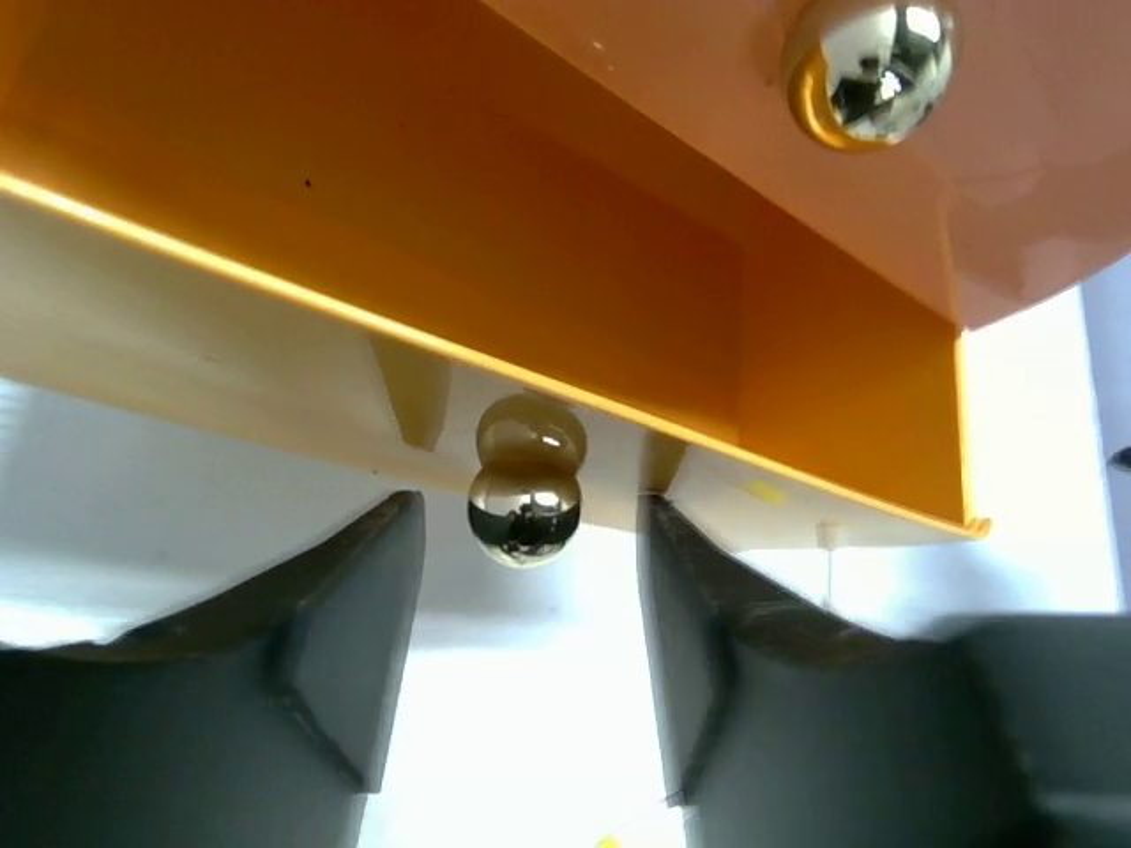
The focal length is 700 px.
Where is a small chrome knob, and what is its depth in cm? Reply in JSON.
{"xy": [866, 62], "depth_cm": 8.9}
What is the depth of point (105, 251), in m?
0.080
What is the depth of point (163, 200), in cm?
15.2
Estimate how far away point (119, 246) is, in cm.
7.8
